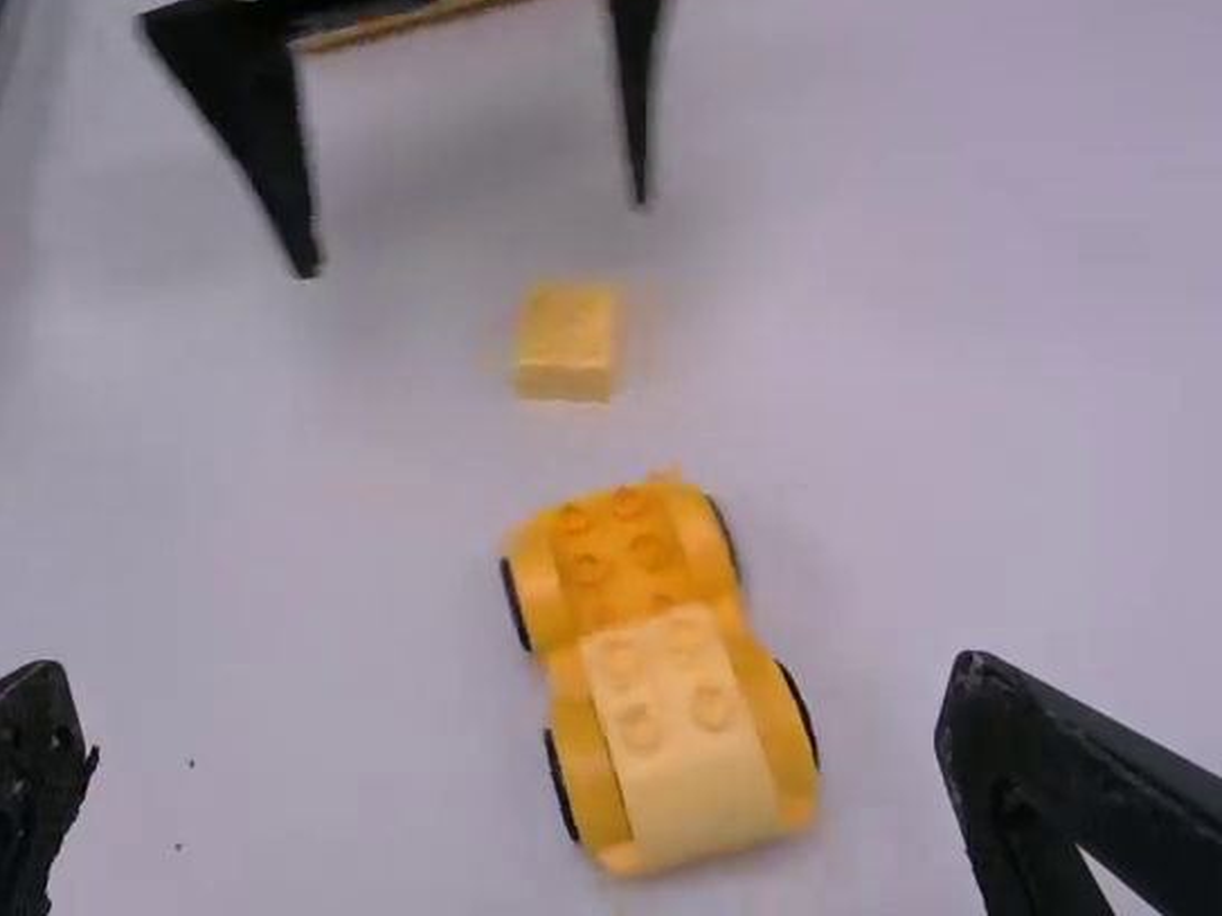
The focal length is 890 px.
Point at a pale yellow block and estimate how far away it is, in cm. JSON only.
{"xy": [685, 746], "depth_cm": 19.0}
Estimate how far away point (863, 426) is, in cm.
26.9
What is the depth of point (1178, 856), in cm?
6.2
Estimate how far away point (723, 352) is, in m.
0.29
